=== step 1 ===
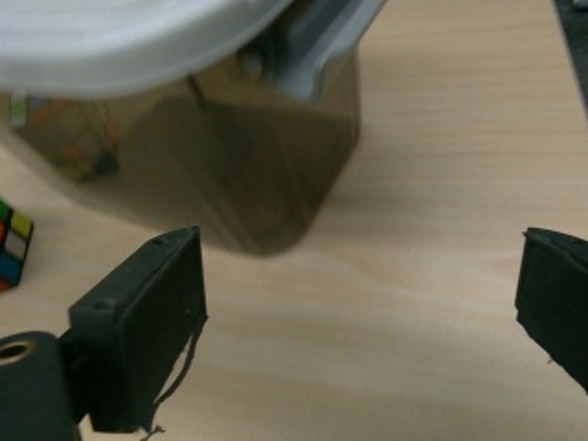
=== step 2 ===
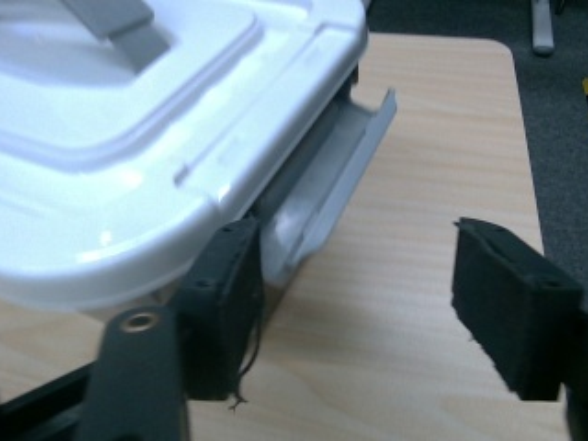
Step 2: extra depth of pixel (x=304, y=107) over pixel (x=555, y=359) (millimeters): 70
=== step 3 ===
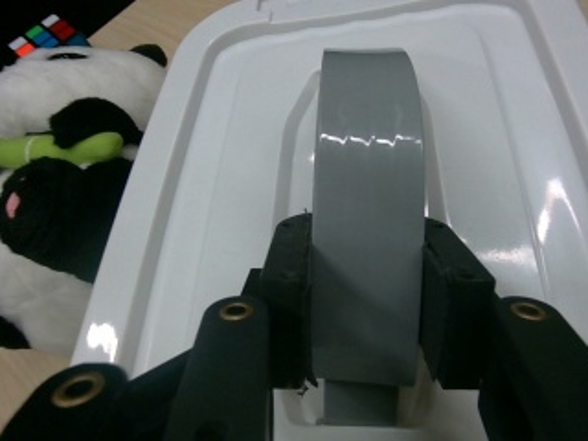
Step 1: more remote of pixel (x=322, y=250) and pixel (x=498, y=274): pixel (x=322, y=250)
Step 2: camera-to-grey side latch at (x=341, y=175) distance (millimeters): 145
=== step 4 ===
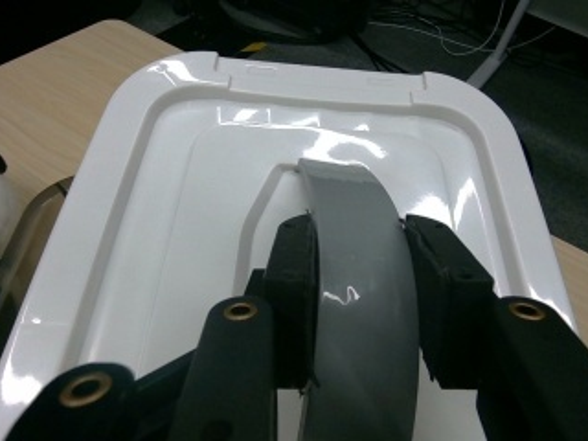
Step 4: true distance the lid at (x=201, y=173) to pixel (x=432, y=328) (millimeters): 99
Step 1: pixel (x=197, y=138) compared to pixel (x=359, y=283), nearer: pixel (x=197, y=138)
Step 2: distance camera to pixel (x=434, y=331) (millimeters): 206
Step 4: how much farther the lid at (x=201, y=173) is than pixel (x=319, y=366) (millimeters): 71
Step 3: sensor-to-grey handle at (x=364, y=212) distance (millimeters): 84
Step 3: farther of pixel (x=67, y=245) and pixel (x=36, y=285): pixel (x=36, y=285)
